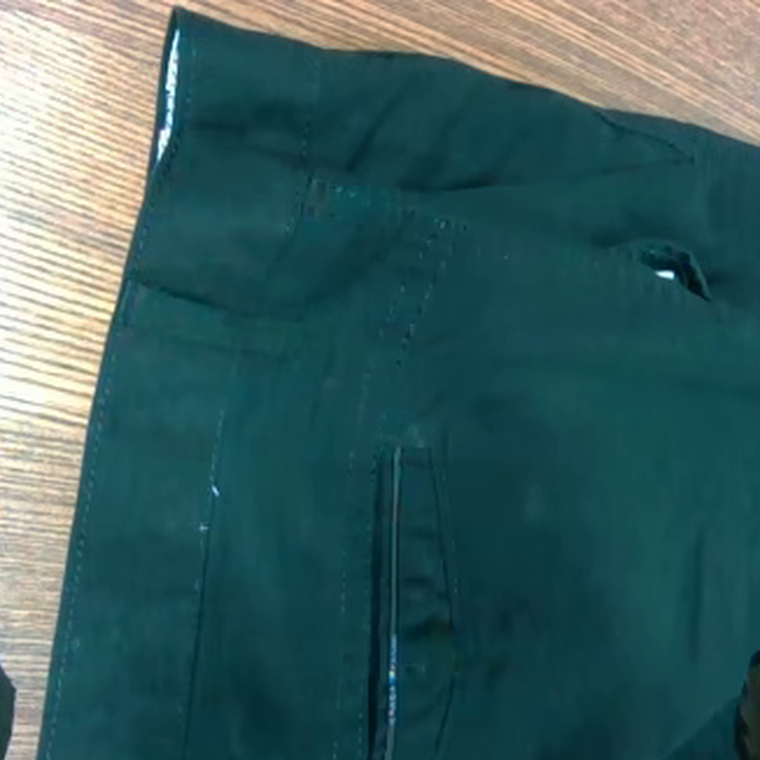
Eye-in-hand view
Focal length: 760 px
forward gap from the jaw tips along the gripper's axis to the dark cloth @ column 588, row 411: 15.5 cm
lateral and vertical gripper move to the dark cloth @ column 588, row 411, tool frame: right 6.9 cm and down 3.4 cm
